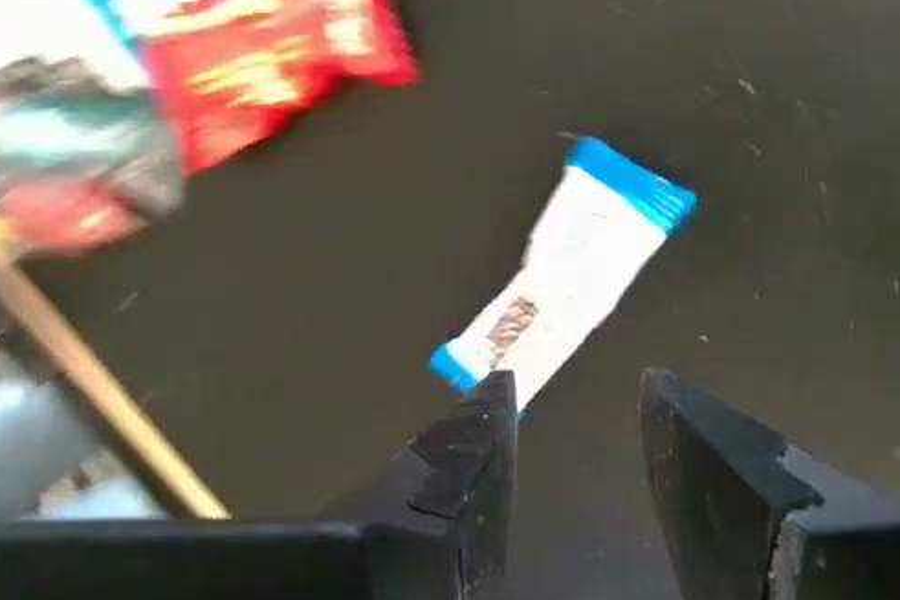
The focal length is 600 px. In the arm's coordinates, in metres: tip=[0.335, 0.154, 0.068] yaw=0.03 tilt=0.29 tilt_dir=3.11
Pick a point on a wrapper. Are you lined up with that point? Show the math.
Wrapper: at (618, 208)
Where the gripper would land: (636, 280)
Error right in the image ≈ -0.006 m
Error up in the image ≈ 0.021 m
Image right, in the arm's axes = (cos(yaw), sin(yaw)) = (cos(0.03), sin(0.03)) = (1.000, 0.030)
Image up, in the arm's axes = (-sin(yaw), cos(yaw)) = (-0.030, 1.000)
Move = error right × image right + error up × image up = -0.006 × (1.000, 0.030) + 0.021 × (-0.030, 1.000) = (-0.007, 0.021) m
New position = tip + move = (0.335, 0.154) + (-0.007, 0.021) = (0.328, 0.175) m
Length of the move = √((-0.007)² + 0.021²) = 0.022 m
Lined up (within 0.02 m)? 0.022 ≥ 0.02, so no
